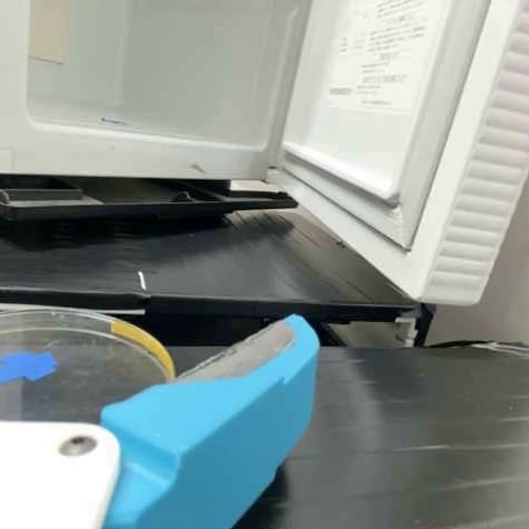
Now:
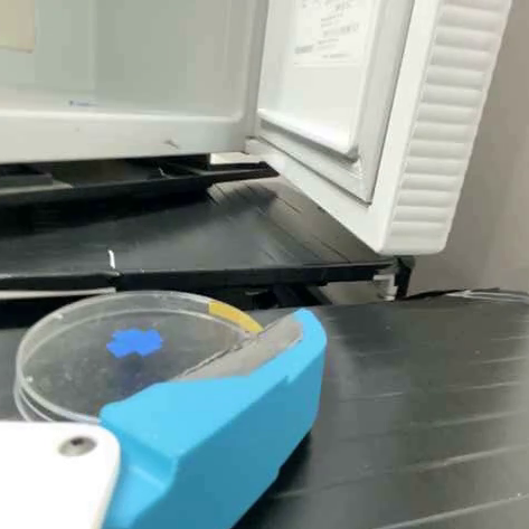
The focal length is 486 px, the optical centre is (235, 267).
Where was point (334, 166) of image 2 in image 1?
[370, 208]
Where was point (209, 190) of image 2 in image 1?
[229, 216]
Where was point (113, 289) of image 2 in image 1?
[142, 311]
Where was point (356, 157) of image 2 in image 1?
[396, 203]
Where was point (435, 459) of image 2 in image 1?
[482, 520]
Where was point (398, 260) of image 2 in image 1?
[422, 305]
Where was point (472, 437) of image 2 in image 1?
[516, 500]
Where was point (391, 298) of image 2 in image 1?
[411, 342]
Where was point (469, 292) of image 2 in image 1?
[494, 344]
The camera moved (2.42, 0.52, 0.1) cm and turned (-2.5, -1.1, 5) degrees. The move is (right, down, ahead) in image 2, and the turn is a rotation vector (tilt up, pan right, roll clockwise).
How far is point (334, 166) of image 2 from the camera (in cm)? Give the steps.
Match in image 1: (370, 208)
Lens distortion: small
Without the rotation = (370, 208) rotated by (2.5, 1.1, -5) degrees = (374, 174)
Disparity in x = 374 - 334 = 40 px
Pixels from centre = 374 - 235 = 139 px
Depth = (focal length * move right - pixels from centre * move ahead) / disparity = (486 * 2.42 - 139 * 0.1) / 40 = (1176.12 - 13.9) / 40 = 1162.22 / 40 = 29.1 cm
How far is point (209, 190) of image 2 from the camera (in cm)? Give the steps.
Match in image 1: (229, 216)
Lens distortion: small
Without the rotation = (229, 216) rotated by (2.5, 1.1, -5) degrees = (233, 195)
Disparity in x = 233 - 209 = 24 px
Pixels from centre = 233 - 235 = -2 px
Depth = (focal length * move right - pixels from centre * move ahead) / disparity = (486 * 2.42 - (-2) * 0.1) / 24 = (1176.12 - (-0.2)) / 24 = 1176.32 / 24 = 49.0 cm
